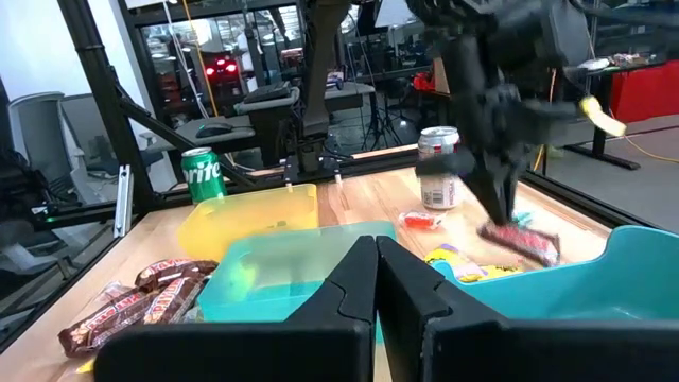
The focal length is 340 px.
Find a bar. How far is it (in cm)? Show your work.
Pixel: (522, 241)
Edges: (516, 252), (523, 226)
Span in pixels = √((523 − 516)² + (252 − 226)²) = 27 px
Actual span ≈ 3.0 cm
Depth = focal length × actual span / span in pixels = 340 × 3.0 / 27 = 37.8 cm
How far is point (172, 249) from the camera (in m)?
0.551
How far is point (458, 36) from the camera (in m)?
0.333
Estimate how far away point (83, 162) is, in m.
2.812
